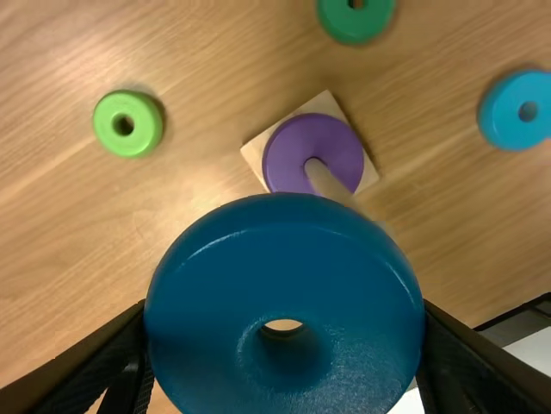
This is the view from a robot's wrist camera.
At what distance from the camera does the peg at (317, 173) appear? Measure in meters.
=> 0.214 m.
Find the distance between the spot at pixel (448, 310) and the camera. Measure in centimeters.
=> 33.5 cm.
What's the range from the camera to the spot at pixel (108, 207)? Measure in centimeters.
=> 29.8 cm.
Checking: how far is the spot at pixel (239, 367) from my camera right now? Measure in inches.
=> 2.9 in.
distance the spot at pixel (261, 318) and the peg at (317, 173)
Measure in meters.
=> 0.152 m.
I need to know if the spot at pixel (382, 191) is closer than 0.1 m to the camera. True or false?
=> False.
